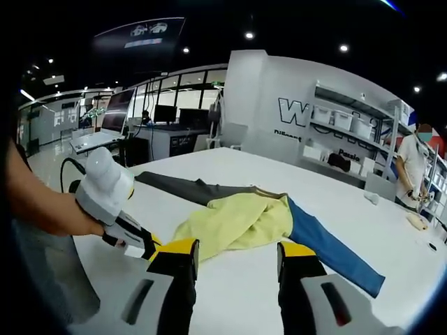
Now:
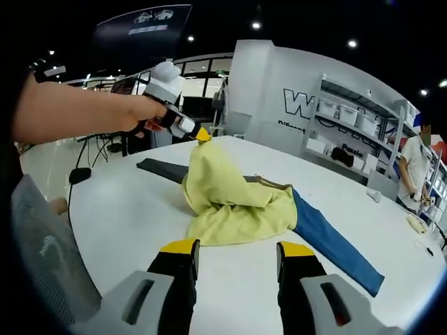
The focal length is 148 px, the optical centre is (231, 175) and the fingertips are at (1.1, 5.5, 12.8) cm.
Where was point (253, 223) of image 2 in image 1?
[247, 232]
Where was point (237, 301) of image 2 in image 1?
[234, 305]
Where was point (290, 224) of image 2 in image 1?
[286, 231]
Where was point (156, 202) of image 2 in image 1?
[154, 213]
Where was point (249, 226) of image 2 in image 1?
[244, 235]
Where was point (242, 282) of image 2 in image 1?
[238, 287]
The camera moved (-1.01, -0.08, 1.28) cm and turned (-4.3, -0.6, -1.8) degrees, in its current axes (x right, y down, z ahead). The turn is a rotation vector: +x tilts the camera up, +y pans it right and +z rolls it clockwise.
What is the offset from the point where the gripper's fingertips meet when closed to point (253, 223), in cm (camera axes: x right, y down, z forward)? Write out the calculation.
Match in image 1: (247, 232)
Lens distortion: small
Without the rotation = (247, 232) rotated by (4.3, 0.6, 1.8) degrees = (247, 220)
Parallax in x = 247 - 253 = -6 px, too small to triangulate
Estimated depth ≈ 30.8 cm
Right of the camera ≈ 4.7 cm
Down from the camera ≈ 10.6 cm
Offset = (right, down, depth) - fingertips = (4.7, 10.6, 30.8) - (1.1, 5.5, 12.8) = (3.6, 5.1, 18.0) cm
Is that point where the fingertips would close? no
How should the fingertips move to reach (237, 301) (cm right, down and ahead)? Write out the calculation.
Match in image 1: (234, 305)
Lens distortion: too large to triangulate
Estimated depth ≈ 15.4 cm
Right of the camera ≈ 0.8 cm
Down from the camera ≈ 18.0 cm
Offset = (right, down, depth) - fingertips = (0.8, 18.0, 15.4) - (1.1, 5.5, 12.8) = (-0.3, 12.5, 2.6) cm
Is that point where the fingertips would close? no
